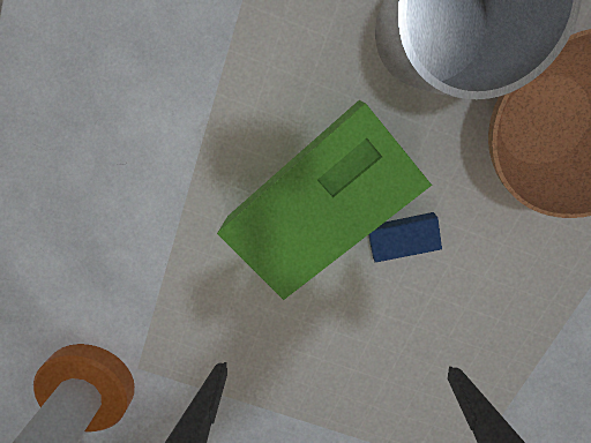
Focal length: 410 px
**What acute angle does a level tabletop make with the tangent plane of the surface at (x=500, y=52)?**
88°.

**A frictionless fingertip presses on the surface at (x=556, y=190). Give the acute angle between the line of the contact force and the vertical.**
63°.

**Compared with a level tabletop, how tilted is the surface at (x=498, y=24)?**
87°.

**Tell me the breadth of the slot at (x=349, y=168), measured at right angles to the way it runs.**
17 millimetres.

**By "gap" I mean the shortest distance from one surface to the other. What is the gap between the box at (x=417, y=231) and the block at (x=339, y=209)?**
9 millimetres.

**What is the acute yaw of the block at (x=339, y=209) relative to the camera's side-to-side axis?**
42°.

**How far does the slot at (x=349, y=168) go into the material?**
7 millimetres.

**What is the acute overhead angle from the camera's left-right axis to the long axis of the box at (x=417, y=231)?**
13°.

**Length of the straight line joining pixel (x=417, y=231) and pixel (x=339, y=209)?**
75 millimetres.

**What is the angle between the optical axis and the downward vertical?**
19°.

